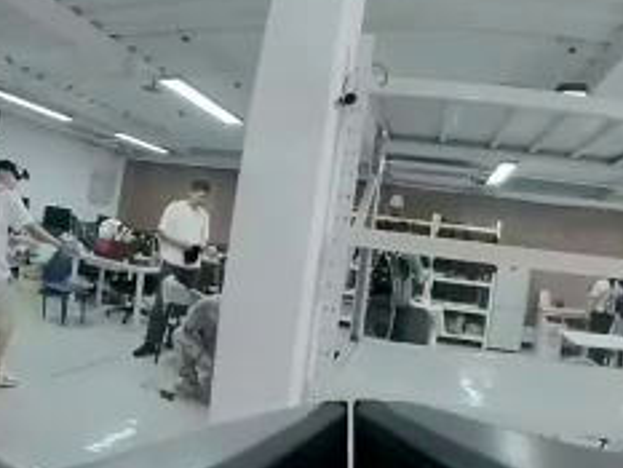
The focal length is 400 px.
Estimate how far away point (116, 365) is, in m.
3.274
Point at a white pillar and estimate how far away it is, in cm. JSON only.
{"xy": [295, 151], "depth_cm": 100.3}
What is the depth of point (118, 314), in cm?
485.7
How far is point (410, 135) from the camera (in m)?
1.604
